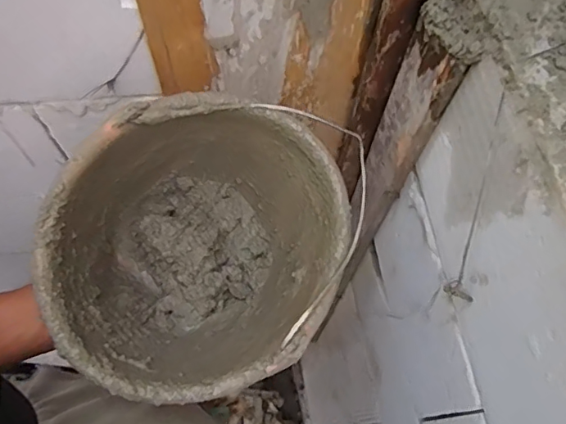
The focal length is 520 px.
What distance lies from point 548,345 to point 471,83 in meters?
0.195

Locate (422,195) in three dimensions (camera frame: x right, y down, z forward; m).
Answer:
(0.138, -0.017, 0.511)

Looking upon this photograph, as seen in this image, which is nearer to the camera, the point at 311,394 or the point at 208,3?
the point at 208,3

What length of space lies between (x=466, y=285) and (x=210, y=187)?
0.910 feet

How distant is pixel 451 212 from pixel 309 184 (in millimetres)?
129

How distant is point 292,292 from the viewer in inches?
18.33

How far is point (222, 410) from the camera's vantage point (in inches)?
55.39

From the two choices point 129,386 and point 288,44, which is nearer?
point 129,386

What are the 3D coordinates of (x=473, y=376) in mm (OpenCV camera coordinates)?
(168, 145, 451)

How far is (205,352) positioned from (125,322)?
0.077m

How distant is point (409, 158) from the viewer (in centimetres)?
50.3

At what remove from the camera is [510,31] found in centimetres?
34.1

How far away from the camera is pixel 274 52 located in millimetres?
486

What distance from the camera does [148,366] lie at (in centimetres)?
41.0

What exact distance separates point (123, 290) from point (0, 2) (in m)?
0.267

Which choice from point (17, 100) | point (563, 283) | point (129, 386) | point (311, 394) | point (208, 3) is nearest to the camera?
point (563, 283)

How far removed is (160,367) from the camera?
0.414 meters

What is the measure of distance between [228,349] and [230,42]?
0.272 metres

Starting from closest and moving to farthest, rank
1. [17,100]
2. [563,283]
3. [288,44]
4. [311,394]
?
[563,283] → [288,44] → [17,100] → [311,394]

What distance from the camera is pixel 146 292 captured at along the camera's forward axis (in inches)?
20.91

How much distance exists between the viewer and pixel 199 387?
0.385 m

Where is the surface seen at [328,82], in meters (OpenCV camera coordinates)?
(0.047, -0.133, 0.531)

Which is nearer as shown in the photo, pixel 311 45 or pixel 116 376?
pixel 116 376
